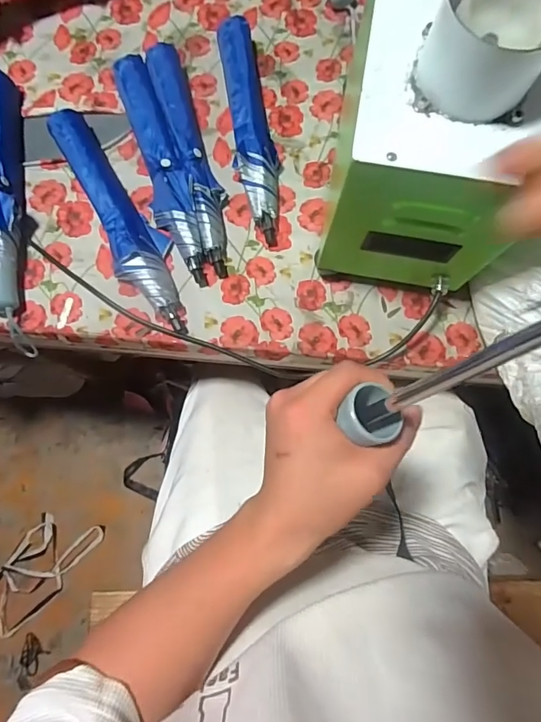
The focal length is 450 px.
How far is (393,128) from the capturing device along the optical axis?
1.166 feet

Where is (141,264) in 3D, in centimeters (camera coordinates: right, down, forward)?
(-16.0, -12.1, 54.3)

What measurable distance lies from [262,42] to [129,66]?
0.203m

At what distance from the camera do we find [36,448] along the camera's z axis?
1227 mm

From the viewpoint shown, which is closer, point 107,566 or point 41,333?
point 41,333

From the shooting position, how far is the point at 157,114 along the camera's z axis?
22.99 inches

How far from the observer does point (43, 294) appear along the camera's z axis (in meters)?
0.562

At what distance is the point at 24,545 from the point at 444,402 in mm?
1091

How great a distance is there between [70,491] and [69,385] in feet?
0.932

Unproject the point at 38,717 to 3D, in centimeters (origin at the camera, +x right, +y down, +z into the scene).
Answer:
(-14.9, 22.7, 29.1)

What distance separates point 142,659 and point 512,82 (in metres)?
0.480

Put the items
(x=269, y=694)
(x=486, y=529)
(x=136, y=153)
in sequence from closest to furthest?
(x=269, y=694) < (x=486, y=529) < (x=136, y=153)

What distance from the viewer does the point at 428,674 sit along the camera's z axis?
312 mm

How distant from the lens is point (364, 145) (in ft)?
1.156

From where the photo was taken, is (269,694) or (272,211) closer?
(269,694)

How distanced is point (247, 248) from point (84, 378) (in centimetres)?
85.2

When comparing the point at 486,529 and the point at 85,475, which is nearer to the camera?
the point at 486,529

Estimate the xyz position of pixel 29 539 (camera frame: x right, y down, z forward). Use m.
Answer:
(-0.622, 0.456, 1.152)

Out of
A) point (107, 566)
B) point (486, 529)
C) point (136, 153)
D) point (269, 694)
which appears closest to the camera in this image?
point (269, 694)

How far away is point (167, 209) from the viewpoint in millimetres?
551

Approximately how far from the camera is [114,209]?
551mm

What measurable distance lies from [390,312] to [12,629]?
1190mm

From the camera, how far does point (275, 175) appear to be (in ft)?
1.910
